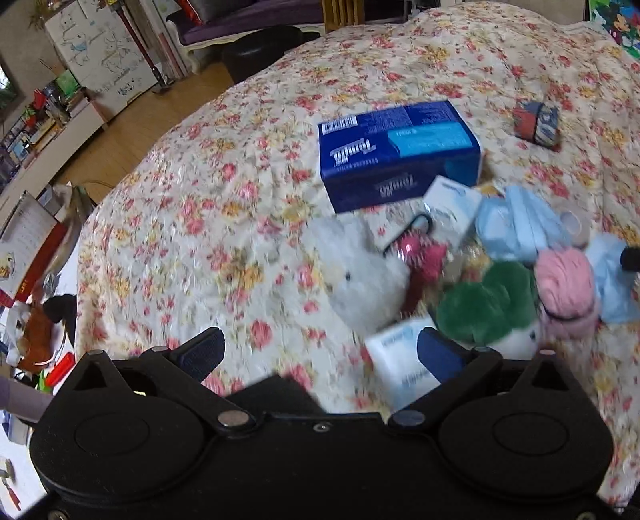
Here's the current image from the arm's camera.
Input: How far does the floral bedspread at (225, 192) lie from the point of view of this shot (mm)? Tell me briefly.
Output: In camera coordinates, the floral bedspread at (225, 192) has a depth of 354 millimetres.
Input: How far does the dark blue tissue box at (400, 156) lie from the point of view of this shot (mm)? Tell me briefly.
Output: In camera coordinates, the dark blue tissue box at (400, 156) has a depth of 246 millimetres.
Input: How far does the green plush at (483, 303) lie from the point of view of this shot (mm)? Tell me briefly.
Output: In camera coordinates, the green plush at (483, 303) has a depth of 175 millimetres.
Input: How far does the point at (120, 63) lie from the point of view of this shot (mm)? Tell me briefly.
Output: In camera coordinates, the point at (120, 63) has a depth of 1568 millimetres.
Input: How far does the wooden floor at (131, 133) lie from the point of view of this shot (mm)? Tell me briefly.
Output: In camera coordinates, the wooden floor at (131, 133) has a depth of 1589 millimetres.
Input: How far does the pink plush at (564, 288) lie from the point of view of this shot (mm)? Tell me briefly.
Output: In camera coordinates, the pink plush at (564, 288) has a depth of 142 millimetres.
